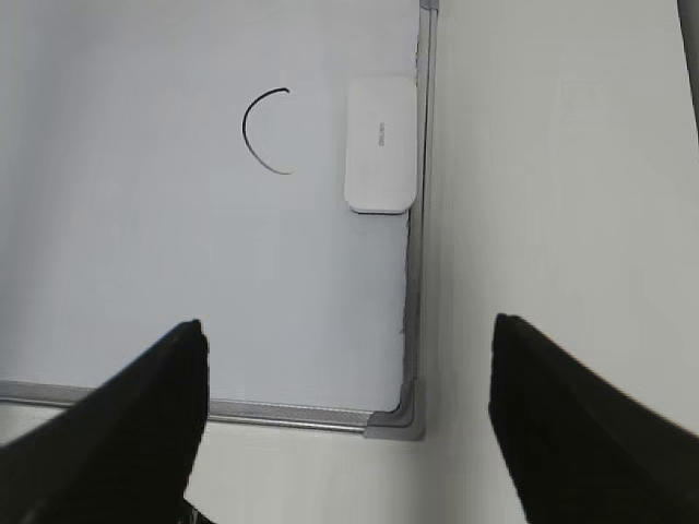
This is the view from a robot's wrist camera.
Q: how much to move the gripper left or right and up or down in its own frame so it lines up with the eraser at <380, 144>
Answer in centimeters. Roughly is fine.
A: 4 to the right and 5 down
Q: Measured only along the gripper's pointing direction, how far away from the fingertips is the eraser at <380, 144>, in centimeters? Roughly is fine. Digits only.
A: 38
